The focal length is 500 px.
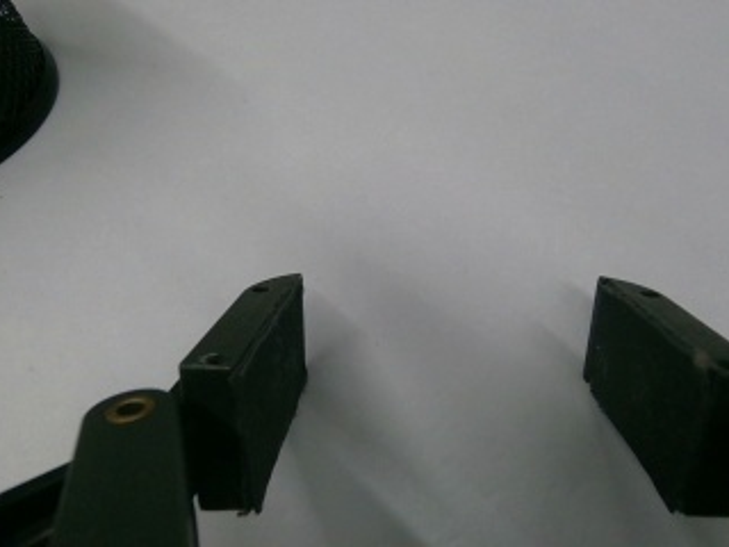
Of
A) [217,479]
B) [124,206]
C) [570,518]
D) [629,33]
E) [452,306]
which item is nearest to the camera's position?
[217,479]

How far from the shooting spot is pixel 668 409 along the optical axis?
65 millimetres

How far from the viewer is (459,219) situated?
125 mm

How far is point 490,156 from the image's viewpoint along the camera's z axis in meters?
0.136

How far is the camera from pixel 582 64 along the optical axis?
6.07 inches

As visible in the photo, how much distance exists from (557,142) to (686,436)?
9.7cm

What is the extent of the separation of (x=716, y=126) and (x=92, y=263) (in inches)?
6.88

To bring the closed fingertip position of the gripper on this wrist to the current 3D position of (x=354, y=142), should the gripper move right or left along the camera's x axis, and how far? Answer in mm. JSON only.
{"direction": "left", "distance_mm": 19}

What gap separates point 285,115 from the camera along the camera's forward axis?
14.8cm

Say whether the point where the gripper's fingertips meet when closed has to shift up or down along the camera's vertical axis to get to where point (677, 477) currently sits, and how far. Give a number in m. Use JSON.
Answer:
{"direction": "down", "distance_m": 0.021}

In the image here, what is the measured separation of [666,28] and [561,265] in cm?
11.0

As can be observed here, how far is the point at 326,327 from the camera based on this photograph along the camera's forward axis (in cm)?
11.2

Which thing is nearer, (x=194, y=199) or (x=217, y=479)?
(x=217, y=479)

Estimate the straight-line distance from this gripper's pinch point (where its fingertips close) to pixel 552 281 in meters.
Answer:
0.029

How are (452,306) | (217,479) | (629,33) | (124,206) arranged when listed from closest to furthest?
(217,479)
(452,306)
(124,206)
(629,33)

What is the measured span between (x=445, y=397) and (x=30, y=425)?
0.278ft

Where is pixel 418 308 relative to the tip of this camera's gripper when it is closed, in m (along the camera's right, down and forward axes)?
(-0.004, 0.002, 0.002)

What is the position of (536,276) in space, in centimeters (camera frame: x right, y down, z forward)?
(4.1, 0.1, 11.5)

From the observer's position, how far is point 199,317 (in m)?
0.114

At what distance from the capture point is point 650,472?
69 millimetres

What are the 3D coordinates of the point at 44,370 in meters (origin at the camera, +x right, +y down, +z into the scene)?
(-0.069, 0.021, 0.111)

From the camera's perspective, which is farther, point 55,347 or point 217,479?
point 55,347

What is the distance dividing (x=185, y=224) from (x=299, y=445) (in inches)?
2.54

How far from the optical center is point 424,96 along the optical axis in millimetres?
150

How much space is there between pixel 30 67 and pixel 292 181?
90 mm

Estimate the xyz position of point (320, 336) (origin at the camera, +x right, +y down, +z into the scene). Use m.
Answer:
(-0.010, 0.014, 0.111)
